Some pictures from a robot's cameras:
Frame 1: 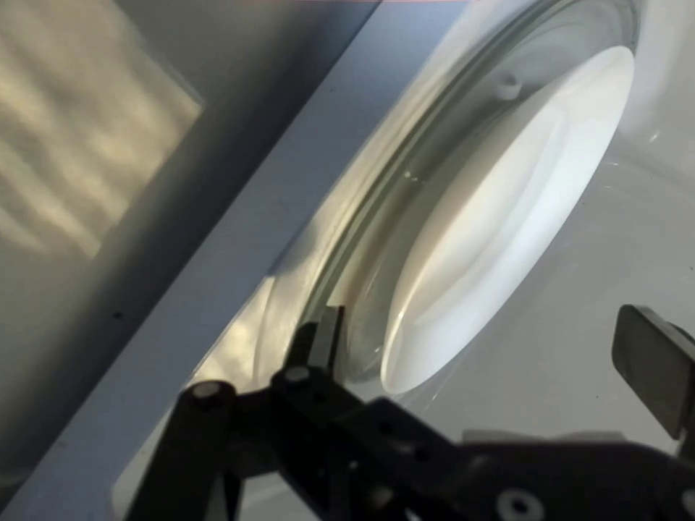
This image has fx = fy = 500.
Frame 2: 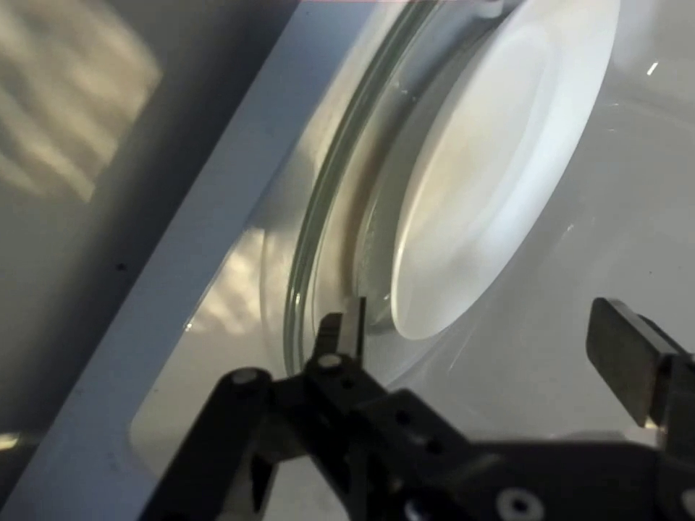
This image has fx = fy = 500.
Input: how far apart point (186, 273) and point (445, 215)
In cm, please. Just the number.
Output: 13.9
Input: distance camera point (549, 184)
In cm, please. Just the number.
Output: 29.8
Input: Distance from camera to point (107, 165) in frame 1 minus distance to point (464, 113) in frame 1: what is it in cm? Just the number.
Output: -2.8
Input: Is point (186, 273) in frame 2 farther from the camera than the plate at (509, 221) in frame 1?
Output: No
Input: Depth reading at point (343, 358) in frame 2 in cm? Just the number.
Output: 12.0
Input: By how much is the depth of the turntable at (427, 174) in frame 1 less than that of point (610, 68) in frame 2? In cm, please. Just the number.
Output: 15.8
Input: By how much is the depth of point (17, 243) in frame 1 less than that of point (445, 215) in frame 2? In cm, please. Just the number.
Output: 11.5
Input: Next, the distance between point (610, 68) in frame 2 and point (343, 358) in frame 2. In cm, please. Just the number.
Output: 31.9
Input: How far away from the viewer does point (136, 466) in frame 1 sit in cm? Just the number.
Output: 15.8
